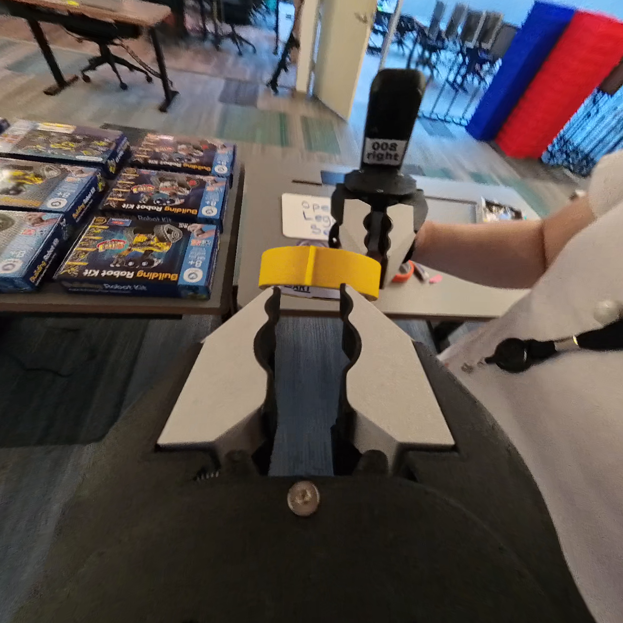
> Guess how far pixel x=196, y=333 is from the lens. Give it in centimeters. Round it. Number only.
140
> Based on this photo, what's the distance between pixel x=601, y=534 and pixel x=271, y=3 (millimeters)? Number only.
7058
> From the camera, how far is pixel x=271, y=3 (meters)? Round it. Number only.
4.61
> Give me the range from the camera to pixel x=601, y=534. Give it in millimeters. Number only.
149
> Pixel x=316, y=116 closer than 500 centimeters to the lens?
yes
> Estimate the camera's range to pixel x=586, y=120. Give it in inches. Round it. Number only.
139
